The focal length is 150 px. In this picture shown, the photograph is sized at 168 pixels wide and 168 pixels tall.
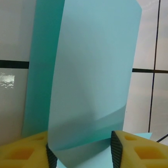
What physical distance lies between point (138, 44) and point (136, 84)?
42 millimetres

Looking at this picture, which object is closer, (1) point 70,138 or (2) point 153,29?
(1) point 70,138

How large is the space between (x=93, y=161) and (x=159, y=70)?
154 mm

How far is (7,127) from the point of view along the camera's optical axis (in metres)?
0.08

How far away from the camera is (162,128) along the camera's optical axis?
226 millimetres

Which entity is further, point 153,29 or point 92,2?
point 153,29

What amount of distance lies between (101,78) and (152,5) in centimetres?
12.9

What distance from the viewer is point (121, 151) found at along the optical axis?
7.1 cm

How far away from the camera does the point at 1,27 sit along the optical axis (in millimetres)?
73

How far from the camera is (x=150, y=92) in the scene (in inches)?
7.36

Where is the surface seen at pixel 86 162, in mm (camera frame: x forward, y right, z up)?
(93, 1, -48)

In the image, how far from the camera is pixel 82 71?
3.24 inches

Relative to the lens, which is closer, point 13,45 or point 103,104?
point 13,45

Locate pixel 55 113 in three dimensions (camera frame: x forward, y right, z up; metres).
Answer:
(0.072, -0.013, -0.014)

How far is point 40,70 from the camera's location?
0.289 feet

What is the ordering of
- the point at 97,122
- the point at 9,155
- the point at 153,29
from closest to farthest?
1. the point at 9,155
2. the point at 97,122
3. the point at 153,29

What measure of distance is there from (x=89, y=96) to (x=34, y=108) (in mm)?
33

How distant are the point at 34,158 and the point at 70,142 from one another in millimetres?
23

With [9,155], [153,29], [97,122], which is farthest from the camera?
[153,29]

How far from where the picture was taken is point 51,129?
2.76 inches

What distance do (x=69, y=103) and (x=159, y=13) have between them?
0.570ft

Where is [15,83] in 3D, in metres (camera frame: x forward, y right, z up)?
(0.081, -0.036, 0.000)

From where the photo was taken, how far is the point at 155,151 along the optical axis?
69 millimetres
